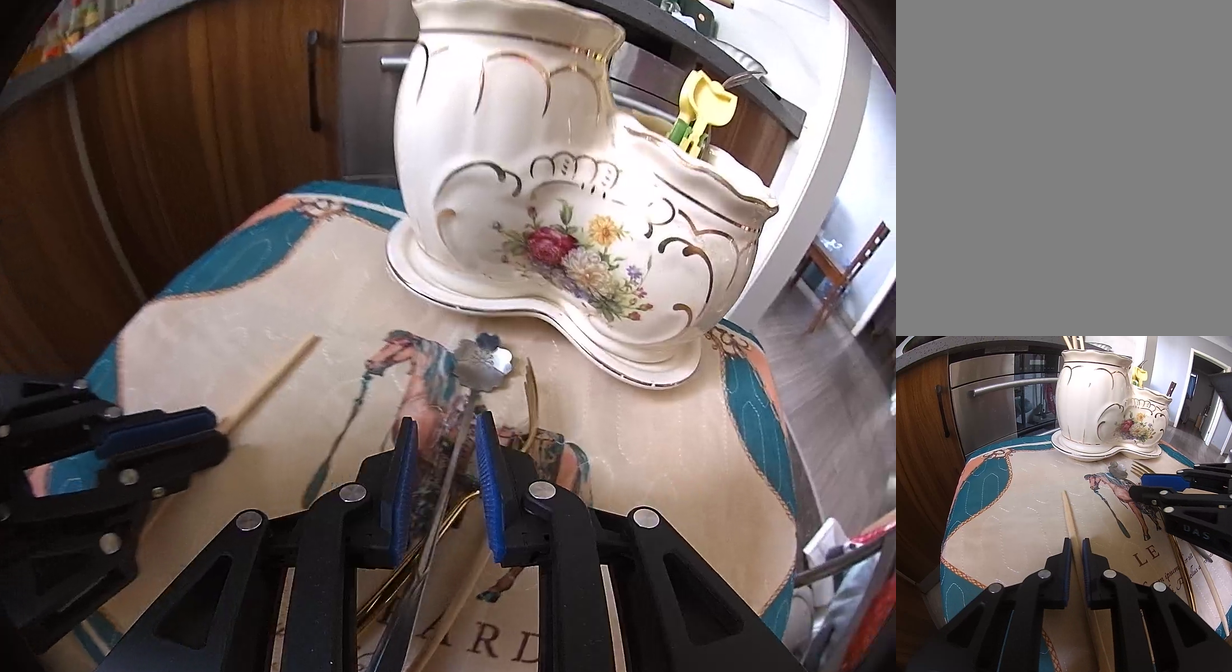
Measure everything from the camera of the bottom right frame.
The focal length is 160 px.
When the wooden chopstick seen at (1069, 514) and the steel oven seen at (994, 406) are compared by distance to the camera, the closer is the wooden chopstick.
The spot at (970, 534) sits 12.9 centimeters from the camera.
The depth of the spot at (1031, 523) is 14.4 centimeters.
The direct distance between the spot at (1184, 501) and the spot at (1031, 523) works out to 13.1 centimeters.
The range from the camera to the spot at (1184, 501) is 9.2 centimeters.
Measured from the camera, the spot at (1168, 504) is 10.3 centimeters away.
In camera coordinates, the spot at (1070, 483) has a depth of 18.5 centimeters.
The distance from the camera to the spot at (999, 493) comes out to 16.8 centimeters.
